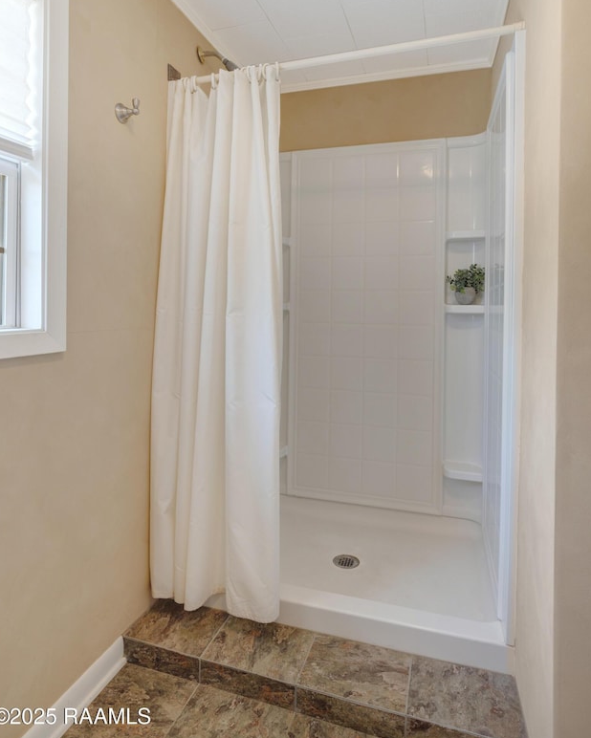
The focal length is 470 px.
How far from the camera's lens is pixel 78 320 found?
1.37 m

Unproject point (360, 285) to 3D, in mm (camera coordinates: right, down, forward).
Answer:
(348, -451, 2506)

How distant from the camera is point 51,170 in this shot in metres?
1.24

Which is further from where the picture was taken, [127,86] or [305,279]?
[305,279]

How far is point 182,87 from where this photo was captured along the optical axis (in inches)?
66.6

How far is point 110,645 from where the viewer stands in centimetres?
154

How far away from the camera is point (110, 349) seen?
1.50 metres

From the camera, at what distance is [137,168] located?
62.3 inches

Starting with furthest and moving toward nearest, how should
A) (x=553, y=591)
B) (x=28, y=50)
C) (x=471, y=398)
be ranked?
(x=471, y=398) > (x=28, y=50) > (x=553, y=591)

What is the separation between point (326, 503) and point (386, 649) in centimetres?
107

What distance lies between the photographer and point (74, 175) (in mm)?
1324

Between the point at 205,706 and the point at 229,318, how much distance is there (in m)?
1.22

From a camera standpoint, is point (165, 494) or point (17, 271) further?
point (165, 494)

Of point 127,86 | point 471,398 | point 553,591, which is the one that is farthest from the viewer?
point 471,398

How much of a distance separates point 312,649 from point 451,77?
8.52 feet

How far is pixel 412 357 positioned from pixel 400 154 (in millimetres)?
1044

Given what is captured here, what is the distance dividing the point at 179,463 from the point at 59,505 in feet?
1.43

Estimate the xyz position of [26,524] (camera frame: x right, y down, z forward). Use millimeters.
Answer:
(-701, 405, 1217)

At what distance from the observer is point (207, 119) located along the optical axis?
1677 mm

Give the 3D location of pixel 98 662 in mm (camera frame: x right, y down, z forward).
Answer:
(-624, 927, 1476)

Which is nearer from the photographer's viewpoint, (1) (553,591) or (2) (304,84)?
(1) (553,591)

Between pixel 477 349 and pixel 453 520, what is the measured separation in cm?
88

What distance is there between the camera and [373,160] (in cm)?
244
